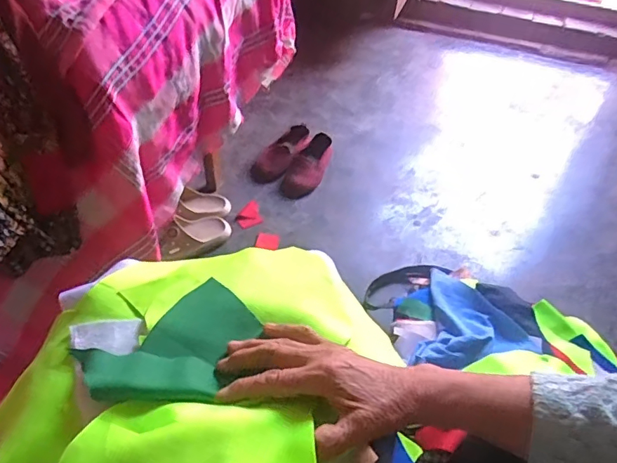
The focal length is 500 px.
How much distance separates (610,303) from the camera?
3.749 feet

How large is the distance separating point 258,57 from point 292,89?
82.4 cm

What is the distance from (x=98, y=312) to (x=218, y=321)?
11.1 centimetres

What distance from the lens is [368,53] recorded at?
2.122 metres

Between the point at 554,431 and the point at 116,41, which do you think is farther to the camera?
the point at 116,41

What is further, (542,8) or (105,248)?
(542,8)

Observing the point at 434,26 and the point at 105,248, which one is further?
the point at 434,26

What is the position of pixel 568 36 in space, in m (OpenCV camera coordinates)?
(1.075, -0.805, 2.181)

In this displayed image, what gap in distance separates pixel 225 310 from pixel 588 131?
1.674 meters

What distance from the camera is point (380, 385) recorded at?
364 mm

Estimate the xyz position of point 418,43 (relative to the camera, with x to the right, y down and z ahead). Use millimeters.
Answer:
(475, -809, 2252)

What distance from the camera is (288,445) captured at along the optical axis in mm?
325

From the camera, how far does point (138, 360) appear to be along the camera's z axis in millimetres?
395

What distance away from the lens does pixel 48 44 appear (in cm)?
59.4

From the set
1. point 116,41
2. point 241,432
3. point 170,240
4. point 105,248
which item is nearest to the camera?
point 241,432

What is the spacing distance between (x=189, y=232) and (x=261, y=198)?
0.274 meters

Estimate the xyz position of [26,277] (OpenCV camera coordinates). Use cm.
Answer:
(-37.4, 6.1, 64.4)

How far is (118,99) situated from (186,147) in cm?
18.5

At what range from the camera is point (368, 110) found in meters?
1.710

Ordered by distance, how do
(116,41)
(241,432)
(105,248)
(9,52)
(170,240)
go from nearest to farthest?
1. (241,432)
2. (9,52)
3. (116,41)
4. (105,248)
5. (170,240)

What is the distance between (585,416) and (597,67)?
2.206 meters

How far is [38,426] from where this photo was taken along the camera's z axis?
362 millimetres

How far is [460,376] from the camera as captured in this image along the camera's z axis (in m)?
0.387
